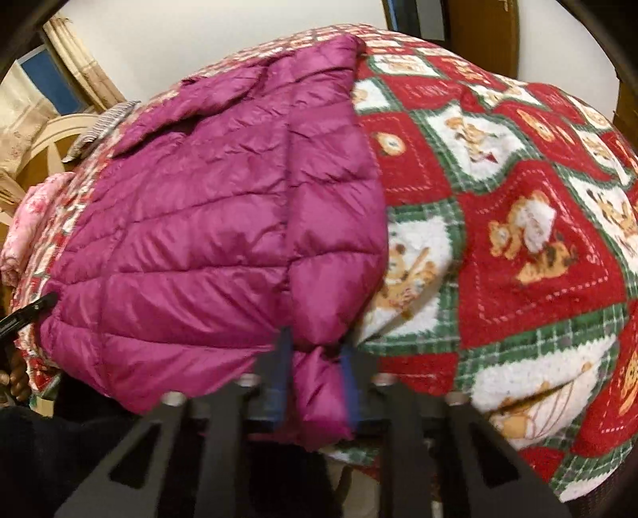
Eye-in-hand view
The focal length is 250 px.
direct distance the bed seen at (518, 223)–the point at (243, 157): 16.3 centimetres
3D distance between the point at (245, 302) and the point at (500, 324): 11.4 centimetres
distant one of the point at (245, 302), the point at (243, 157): the point at (243, 157)
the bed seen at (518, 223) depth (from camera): 8.8 centimetres
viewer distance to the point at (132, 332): 11.0 centimetres
